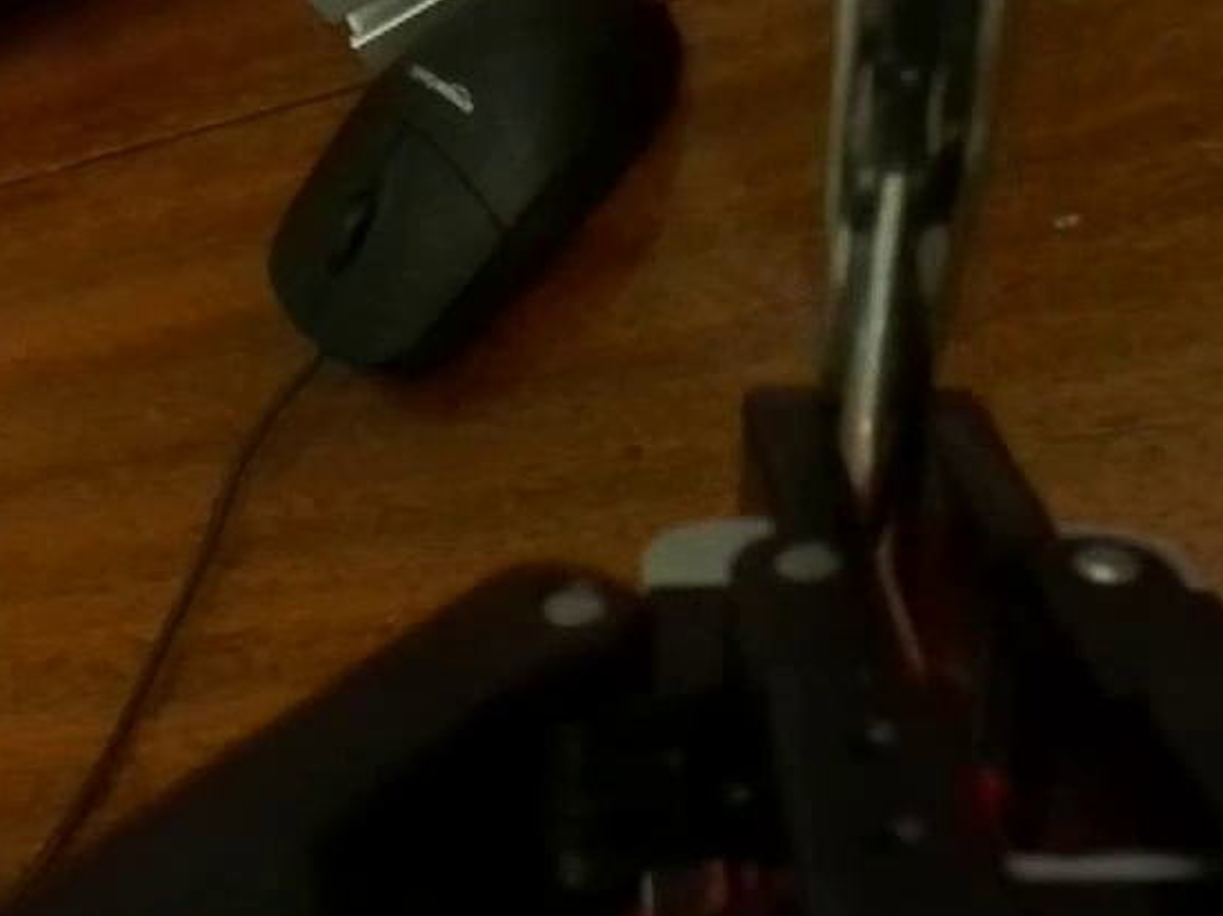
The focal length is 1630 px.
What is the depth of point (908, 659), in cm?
11.1
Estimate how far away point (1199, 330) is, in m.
0.281
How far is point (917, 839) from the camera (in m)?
0.090
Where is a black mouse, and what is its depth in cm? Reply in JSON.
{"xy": [490, 138], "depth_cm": 33.4}
